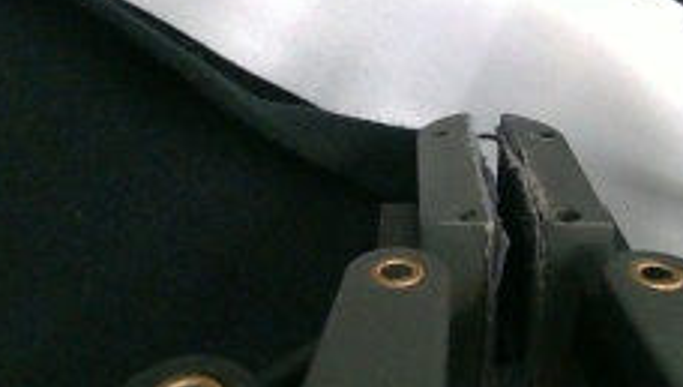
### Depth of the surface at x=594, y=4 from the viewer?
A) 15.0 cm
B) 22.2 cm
B

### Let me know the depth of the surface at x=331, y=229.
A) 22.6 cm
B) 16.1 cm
B

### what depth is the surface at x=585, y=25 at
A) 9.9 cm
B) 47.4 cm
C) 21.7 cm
C

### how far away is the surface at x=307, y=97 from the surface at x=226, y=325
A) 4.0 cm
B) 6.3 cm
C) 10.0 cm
B

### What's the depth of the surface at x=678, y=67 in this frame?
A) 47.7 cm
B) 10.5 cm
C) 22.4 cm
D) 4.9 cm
C

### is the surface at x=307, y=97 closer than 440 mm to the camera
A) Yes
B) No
A

